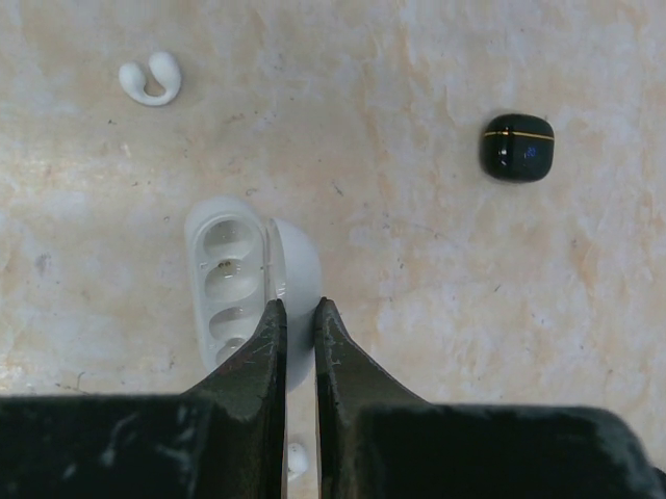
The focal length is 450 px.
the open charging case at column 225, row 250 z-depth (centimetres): 13.6
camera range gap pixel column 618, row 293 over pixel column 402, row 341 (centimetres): 9.3
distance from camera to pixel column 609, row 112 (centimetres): 36.3
